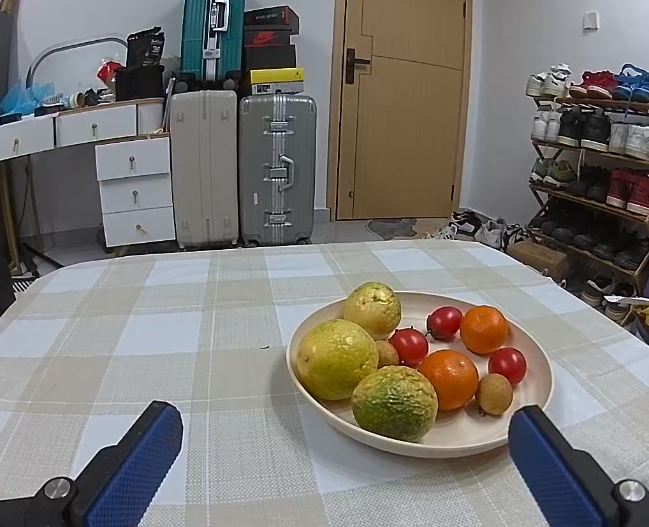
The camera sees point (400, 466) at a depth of 8 in.
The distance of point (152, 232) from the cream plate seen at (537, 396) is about 69 in.
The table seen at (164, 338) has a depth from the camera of 13 in.
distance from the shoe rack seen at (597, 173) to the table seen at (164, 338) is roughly 70 in
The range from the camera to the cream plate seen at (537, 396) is 9 in.
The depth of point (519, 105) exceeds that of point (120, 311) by 64 in.
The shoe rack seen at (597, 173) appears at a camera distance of 55 in.
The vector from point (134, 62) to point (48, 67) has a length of 29 in.
